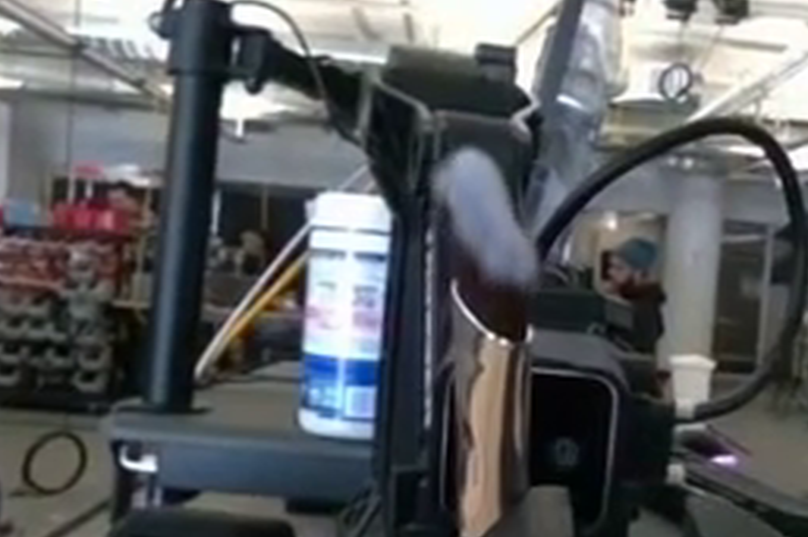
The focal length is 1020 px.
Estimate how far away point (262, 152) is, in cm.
476.3
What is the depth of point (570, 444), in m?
0.255
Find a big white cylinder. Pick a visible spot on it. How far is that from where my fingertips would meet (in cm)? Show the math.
Where the fingertips would meet: at (634, 535), depth ≈ 11.0 cm
Big white cylinder: at (347, 218), depth ≈ 87.1 cm
Forward = object depth - fingertip depth = 87.1 - 11.0 = 76.1 cm
Right of the fingertips ≈ -17.5 cm
Down from the fingertips ≈ -13.8 cm
Total distance = √(forward² + right² + down²) = √(76.1² + (-17.5)² + (-13.8)²) = 79.3 cm
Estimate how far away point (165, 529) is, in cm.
23.6
